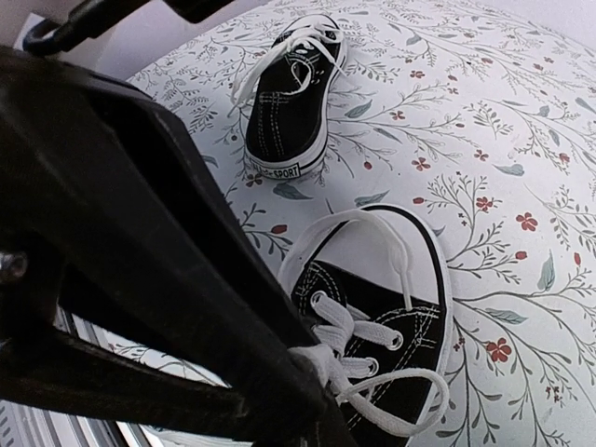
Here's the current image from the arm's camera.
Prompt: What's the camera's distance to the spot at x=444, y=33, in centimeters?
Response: 35.0 cm

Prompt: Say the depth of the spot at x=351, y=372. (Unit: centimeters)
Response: 12.1 cm

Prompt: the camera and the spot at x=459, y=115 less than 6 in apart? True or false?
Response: False

